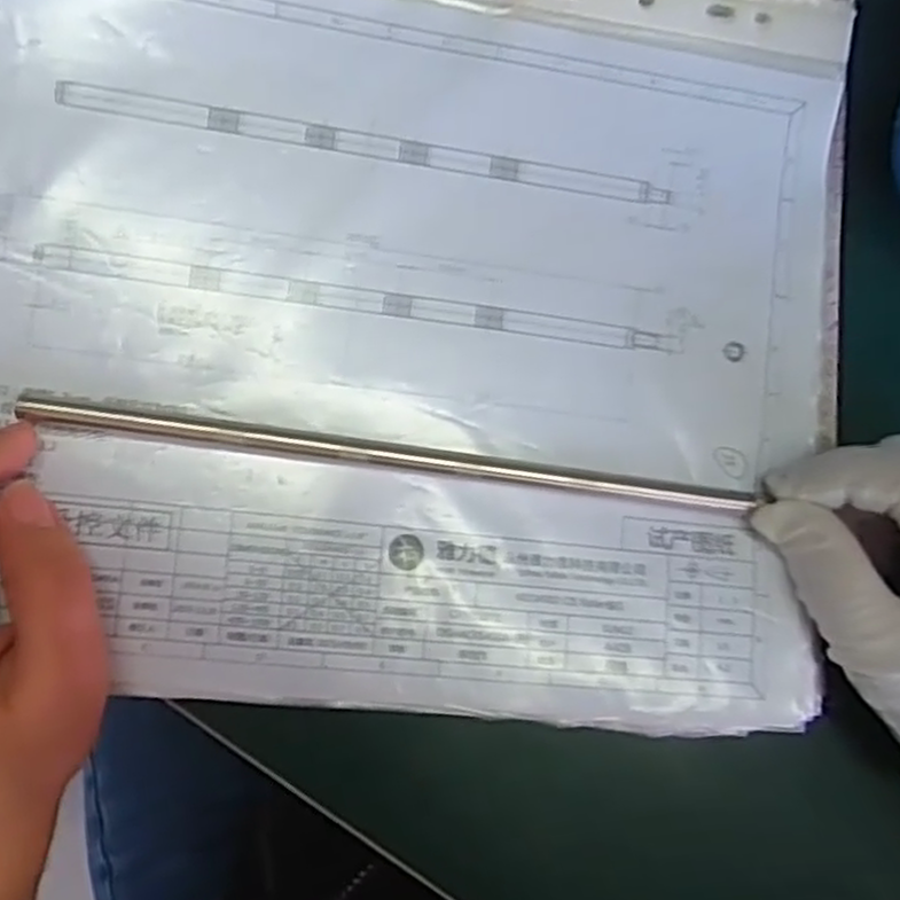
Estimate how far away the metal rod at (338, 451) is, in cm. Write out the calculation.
Opposite edges: (17, 405), (756, 507)
Real size ≈ 22.2 cm
Size in pixels = sqrt((756 - 17)^2 + (507 - 405)^2) = 746 px
Focal length ≈ 850 px
Distance = focal length * real size / size in pixels = 850 * 22.2 / 746 = 25.3 cm
